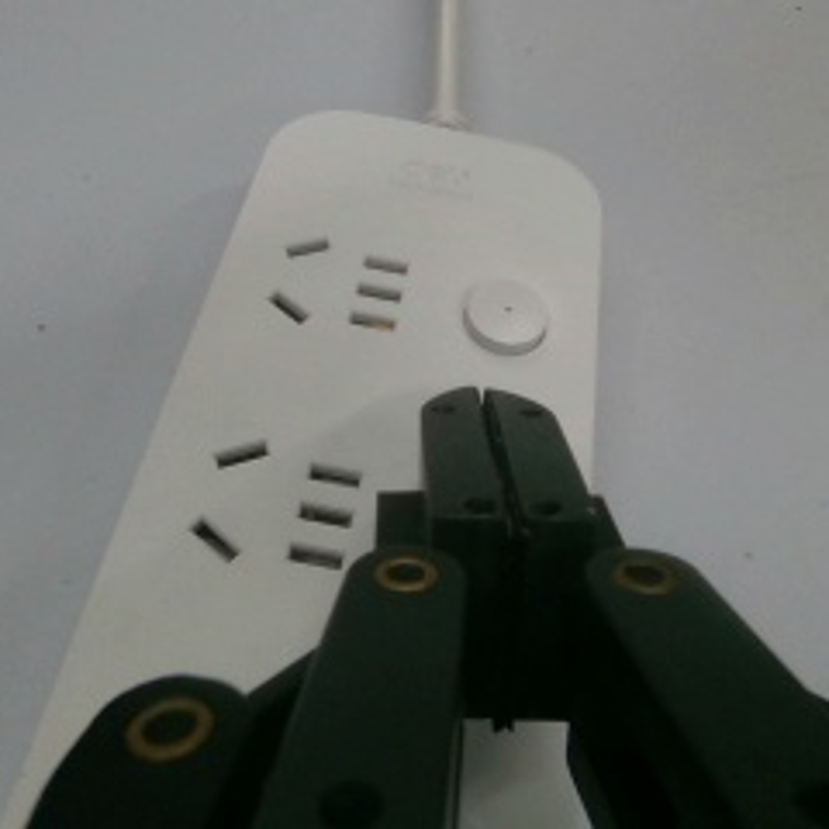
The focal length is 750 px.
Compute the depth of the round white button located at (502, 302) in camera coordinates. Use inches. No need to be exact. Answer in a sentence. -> The distance between the lens and the round white button located at (502, 302) is 5 inches.
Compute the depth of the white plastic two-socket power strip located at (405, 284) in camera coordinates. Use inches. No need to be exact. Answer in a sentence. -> The distance between the lens and the white plastic two-socket power strip located at (405, 284) is 5 inches.
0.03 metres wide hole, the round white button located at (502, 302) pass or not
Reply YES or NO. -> YES
